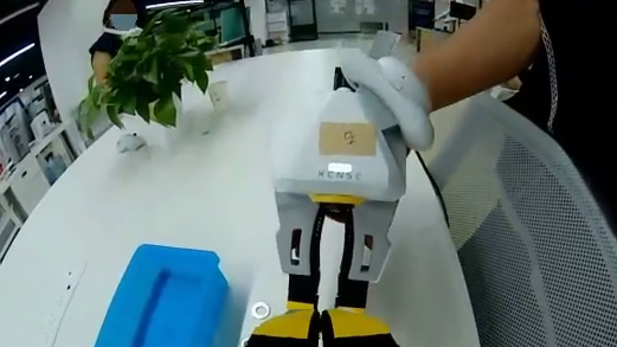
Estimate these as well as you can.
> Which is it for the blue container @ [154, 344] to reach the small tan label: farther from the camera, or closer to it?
closer
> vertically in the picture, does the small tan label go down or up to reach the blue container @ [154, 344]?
down
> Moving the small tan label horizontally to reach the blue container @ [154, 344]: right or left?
left
